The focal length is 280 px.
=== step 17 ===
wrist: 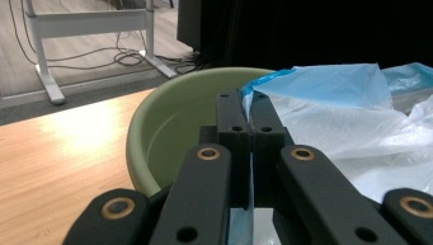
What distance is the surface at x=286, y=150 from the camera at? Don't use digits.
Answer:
eight centimetres
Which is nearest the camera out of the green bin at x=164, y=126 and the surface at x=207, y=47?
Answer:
the green bin at x=164, y=126
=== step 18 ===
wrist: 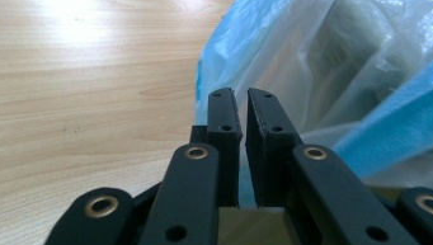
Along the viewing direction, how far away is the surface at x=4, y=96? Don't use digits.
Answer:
twenty-four centimetres
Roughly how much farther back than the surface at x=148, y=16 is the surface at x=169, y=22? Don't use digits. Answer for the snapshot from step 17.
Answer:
one hundred eleven centimetres
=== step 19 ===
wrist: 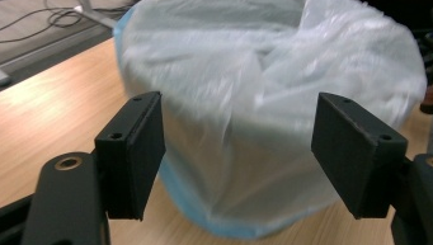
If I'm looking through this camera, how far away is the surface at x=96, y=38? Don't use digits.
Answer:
one hundred eighty centimetres
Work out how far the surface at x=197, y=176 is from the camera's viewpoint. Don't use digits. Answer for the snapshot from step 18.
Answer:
seven centimetres
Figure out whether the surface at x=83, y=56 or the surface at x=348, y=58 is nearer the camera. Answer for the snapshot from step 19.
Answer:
the surface at x=348, y=58
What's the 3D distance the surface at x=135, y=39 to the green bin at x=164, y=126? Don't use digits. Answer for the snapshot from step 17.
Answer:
two hundred forty-eight centimetres
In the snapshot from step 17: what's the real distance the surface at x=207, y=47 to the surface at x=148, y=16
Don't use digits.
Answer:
forty-nine centimetres
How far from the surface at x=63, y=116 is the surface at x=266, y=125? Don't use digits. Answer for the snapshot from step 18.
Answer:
twenty-three centimetres
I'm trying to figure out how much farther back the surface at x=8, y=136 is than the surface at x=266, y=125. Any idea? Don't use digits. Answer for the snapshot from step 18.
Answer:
fourteen centimetres
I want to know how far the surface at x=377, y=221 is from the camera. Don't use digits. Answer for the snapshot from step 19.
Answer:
thirty-one centimetres
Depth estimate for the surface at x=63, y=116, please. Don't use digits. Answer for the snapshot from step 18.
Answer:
twenty-five centimetres
